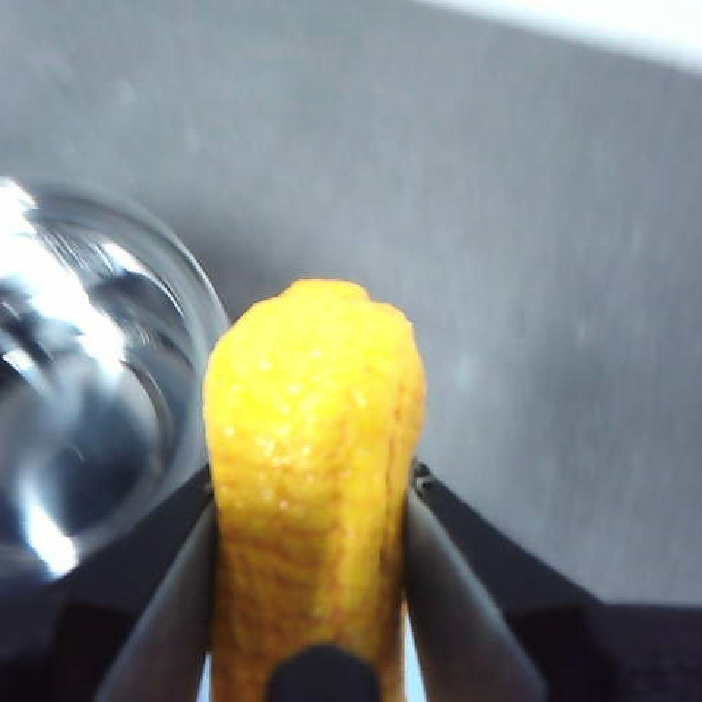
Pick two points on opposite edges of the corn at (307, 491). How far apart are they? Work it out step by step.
True size ~ 3.1 cm
Edges: (215, 491), (405, 491)
Size in the image = 405 - 215 = 190 px
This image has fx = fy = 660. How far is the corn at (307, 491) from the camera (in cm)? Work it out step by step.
Distance = focal length * true size / size in the image = 660 * 3.1 / 190 = 10.8 cm
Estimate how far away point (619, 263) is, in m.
0.464
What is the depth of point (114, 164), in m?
0.523
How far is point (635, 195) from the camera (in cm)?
48.5
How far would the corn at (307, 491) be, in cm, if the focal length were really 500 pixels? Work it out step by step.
Distance = focal length * true size / size in the image = 500 * 3.1 / 190 = 8.2 cm
